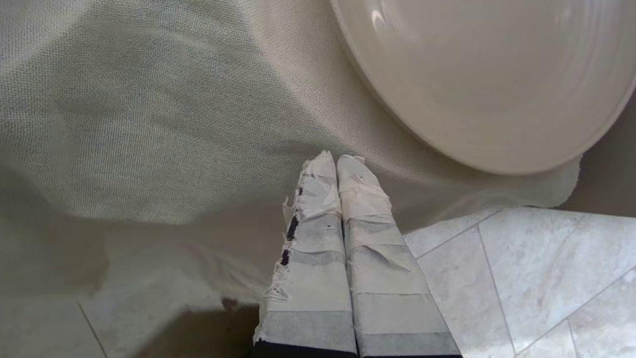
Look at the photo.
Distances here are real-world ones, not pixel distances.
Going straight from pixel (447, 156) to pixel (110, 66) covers 0.133 metres.
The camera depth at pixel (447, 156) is 0.170 metres.
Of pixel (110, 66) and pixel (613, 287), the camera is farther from pixel (613, 287).
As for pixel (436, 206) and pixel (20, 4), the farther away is pixel (436, 206).
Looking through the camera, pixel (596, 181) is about 0.266 metres away.
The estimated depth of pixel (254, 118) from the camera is 0.159 metres.
